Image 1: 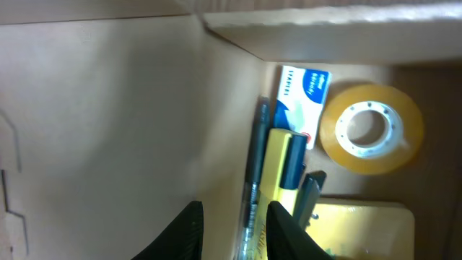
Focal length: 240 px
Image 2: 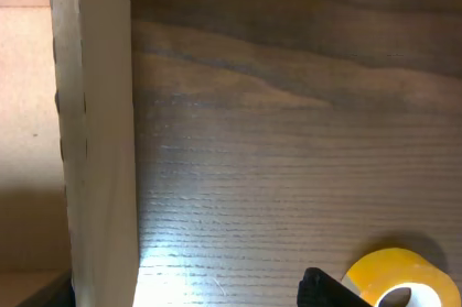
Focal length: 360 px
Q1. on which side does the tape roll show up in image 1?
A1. Right

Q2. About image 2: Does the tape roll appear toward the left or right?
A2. Right

